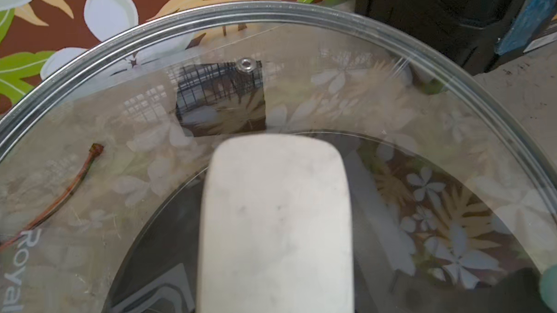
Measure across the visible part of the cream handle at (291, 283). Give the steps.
Real size ≈ 3.8 cm
Opposite edges: (197, 283), (353, 283)
Apparent size = 353 − 197 = 156 px
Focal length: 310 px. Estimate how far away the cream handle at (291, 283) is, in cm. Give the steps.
Distance = focal length × real size / apparent size = 310 × 3.8 / 156 = 7.6 cm
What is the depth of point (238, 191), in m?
0.080
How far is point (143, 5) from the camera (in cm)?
41.7
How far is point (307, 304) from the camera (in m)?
0.072
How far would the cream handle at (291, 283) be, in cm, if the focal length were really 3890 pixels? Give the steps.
Distance = focal length × real size / apparent size = 3890 × 3.8 / 156 = 94.8 cm
